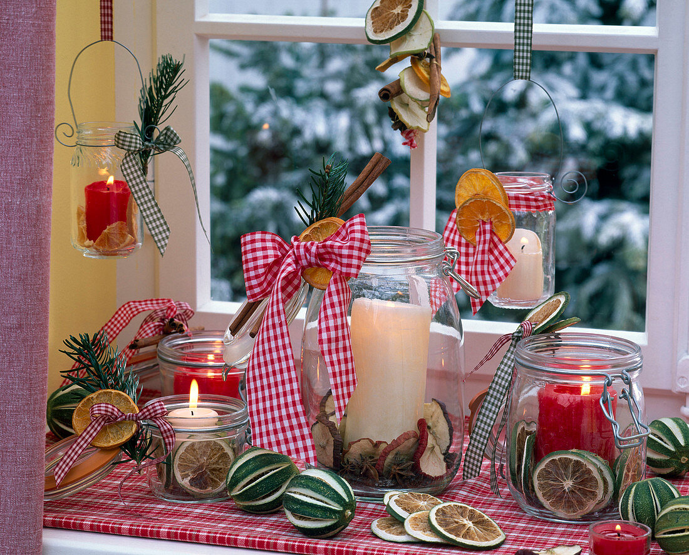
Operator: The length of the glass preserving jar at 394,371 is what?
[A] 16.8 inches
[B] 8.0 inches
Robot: B
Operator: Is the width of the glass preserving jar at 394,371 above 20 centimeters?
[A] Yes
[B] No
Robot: B
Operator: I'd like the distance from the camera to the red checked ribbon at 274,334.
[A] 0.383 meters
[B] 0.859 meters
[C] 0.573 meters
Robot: B
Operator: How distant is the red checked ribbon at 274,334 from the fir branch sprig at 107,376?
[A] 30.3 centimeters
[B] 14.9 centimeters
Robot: B
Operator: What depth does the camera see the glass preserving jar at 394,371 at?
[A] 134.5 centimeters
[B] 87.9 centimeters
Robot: B
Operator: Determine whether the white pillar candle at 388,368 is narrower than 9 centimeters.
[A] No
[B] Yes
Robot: B
